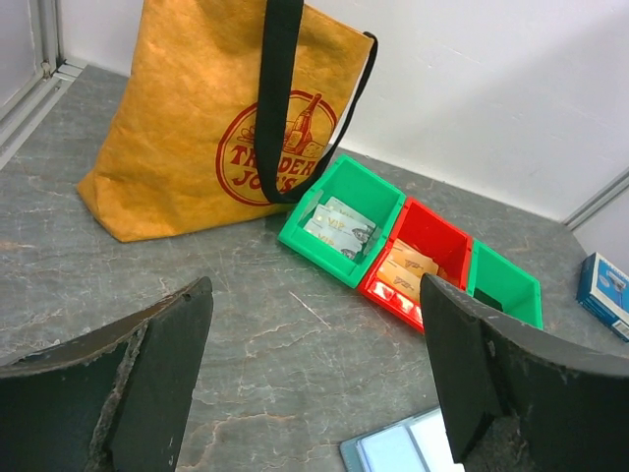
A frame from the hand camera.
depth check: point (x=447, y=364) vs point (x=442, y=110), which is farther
point (x=442, y=110)

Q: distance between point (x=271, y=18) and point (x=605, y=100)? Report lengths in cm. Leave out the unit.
76.2

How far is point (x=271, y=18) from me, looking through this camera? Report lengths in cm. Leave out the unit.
33.5

